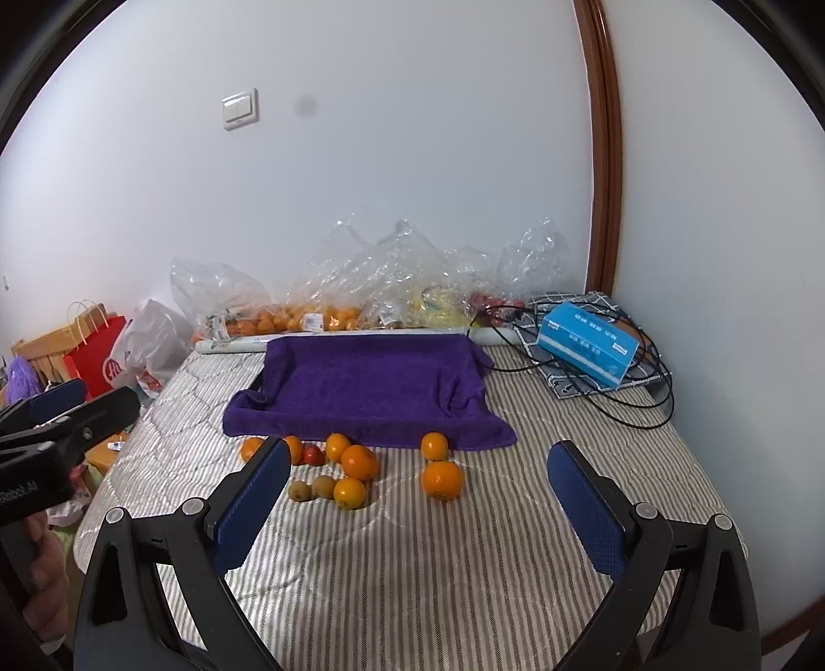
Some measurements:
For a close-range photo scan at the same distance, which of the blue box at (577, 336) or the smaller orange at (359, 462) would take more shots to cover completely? the blue box
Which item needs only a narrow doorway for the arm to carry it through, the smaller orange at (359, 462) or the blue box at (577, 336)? the smaller orange
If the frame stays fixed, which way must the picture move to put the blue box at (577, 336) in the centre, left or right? left
